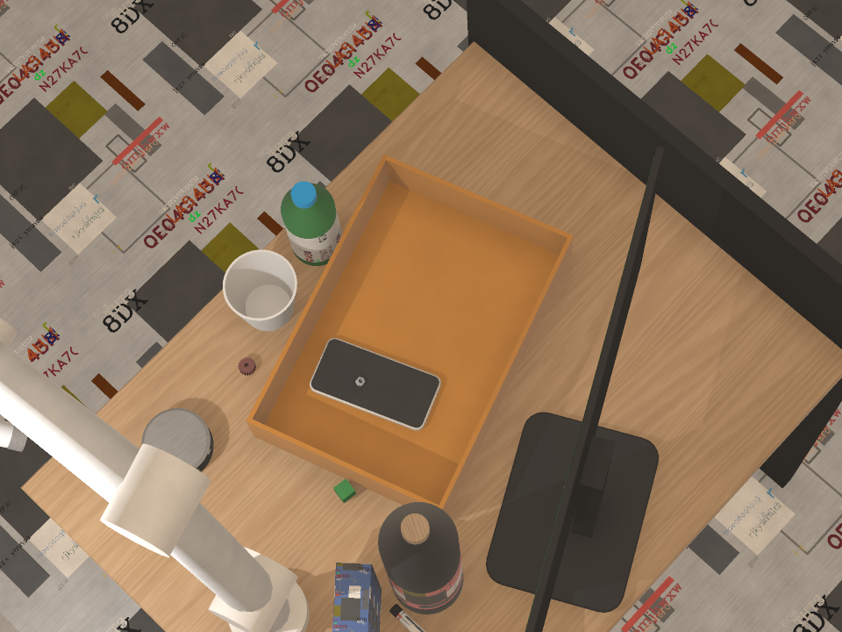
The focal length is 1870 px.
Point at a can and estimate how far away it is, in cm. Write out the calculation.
Location: (181, 436)
Edge pixels: (150, 421), (212, 448)
Apparent size = √((212 − 150)² + (448 − 421)²) = 68 px
Actual size ≈ 8.5 cm
Depth = focal length × actual size ÷ apparent size = 1870 × 8.5 ÷ 68 = 233.8 cm
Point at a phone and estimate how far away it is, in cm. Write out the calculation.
Location: (381, 386)
Edge pixels: (318, 362), (431, 405)
Apparent size = √((431 − 318)² + (405 − 362)²) = 121 px
Actual size ≈ 15.2 cm
Depth = focal length × actual size ÷ apparent size = 1870 × 15.2 ÷ 121 = 234.9 cm
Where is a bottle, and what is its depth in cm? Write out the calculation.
Location: (310, 222)
Edge pixels: (286, 229), (337, 216)
Apparent size = √((337 − 286)² + (229 − 216)²) = 53 px
Actual size ≈ 6.5 cm
Depth = focal length × actual size ÷ apparent size = 1870 × 6.5 ÷ 53 = 229.3 cm
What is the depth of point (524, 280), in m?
2.365
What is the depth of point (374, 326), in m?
2.355
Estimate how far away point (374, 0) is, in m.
3.277
